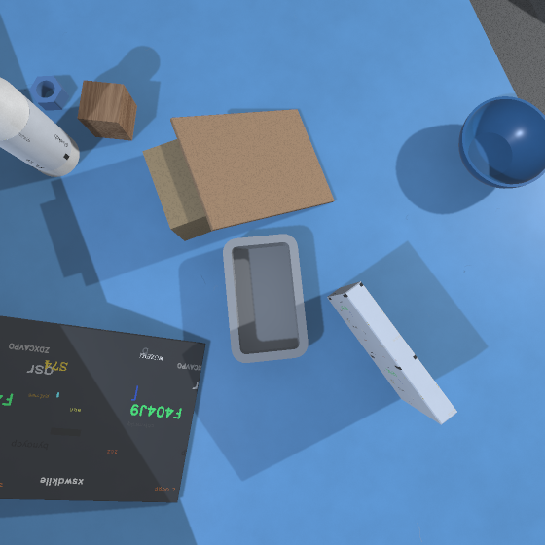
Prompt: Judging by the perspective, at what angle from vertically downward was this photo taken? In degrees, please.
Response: 6

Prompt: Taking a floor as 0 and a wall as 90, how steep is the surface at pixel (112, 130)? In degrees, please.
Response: 90

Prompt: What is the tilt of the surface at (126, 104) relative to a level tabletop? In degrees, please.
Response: 89

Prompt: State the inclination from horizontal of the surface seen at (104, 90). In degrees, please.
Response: 0

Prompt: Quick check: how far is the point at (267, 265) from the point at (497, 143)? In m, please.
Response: 0.25

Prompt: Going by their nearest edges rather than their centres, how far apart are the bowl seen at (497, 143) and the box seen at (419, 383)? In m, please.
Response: 0.15

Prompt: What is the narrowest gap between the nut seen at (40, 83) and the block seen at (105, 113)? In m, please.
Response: 0.03

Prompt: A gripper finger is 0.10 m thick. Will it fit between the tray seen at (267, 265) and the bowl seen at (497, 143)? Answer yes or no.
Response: yes

